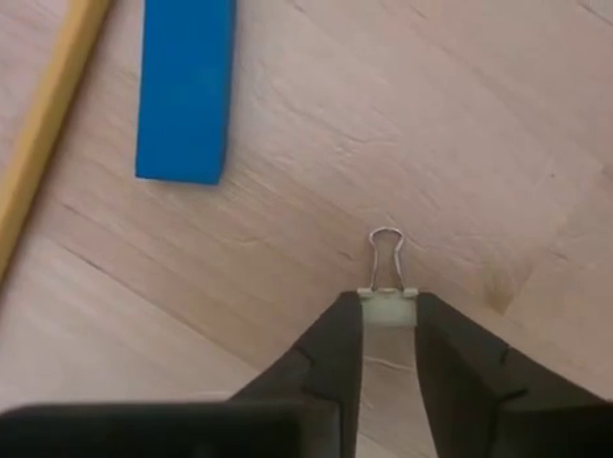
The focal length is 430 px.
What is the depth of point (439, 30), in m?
0.105
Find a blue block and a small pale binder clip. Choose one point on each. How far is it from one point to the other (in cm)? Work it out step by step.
Blue block: at (185, 86), depth ≈ 10.0 cm
Small pale binder clip: at (388, 307), depth ≈ 10.5 cm
Difference in the image plane ≈ 7.1 cm
Depth difference = 10.5 - 10.0 = 0.5 cm
Total distance = sqrt(difference in the image plane^2 + depth difference^2) = sqrt(7.1^2 + 0.5^2) = 7.1 cm
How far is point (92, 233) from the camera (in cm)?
10.8
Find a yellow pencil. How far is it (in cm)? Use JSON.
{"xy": [20, 184], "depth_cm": 10.3}
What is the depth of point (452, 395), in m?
0.077
